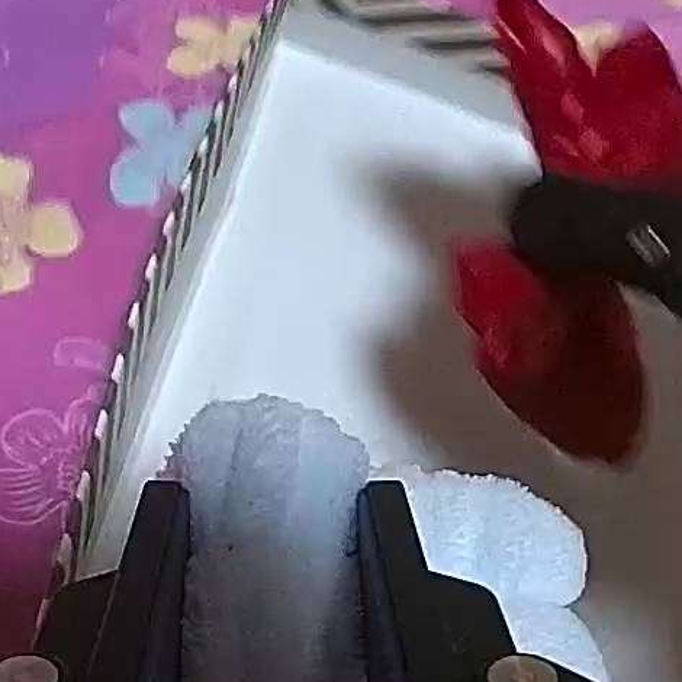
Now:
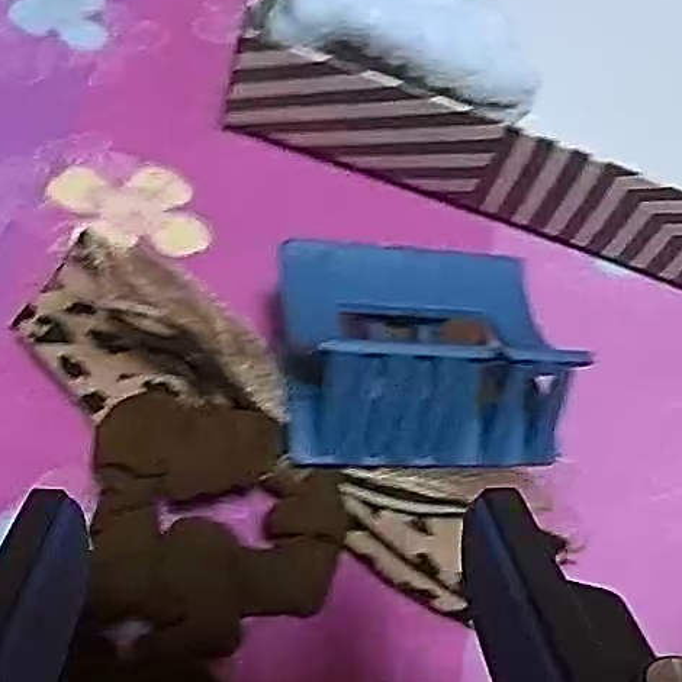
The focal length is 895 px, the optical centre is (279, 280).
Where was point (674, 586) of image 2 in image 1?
out of view
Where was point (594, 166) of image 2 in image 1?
out of view
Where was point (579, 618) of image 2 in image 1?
on the gripper
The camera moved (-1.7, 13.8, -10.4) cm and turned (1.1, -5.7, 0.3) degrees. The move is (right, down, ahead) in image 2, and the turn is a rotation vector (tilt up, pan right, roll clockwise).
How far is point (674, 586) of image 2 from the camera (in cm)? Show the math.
Same point in image 1: out of view, so can't triangulate
Depth ~ 20.4 cm
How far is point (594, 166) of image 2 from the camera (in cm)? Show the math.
Same point in image 1: out of view, so can't triangulate
Depth ~ 23.5 cm
